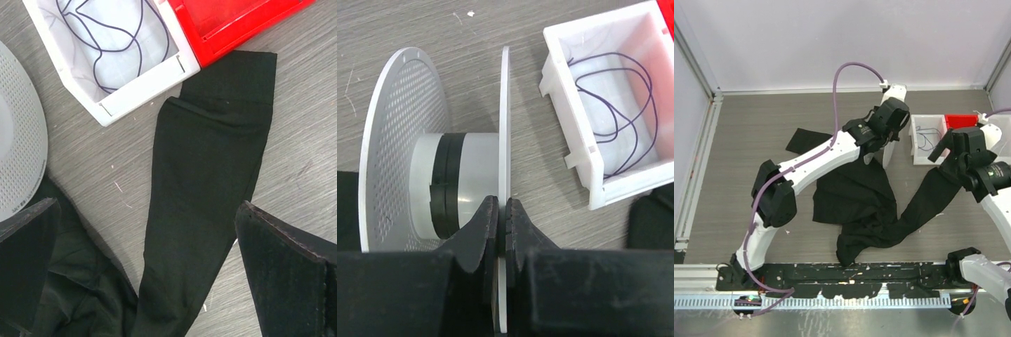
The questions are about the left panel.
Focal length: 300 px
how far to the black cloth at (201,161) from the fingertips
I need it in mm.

192 mm

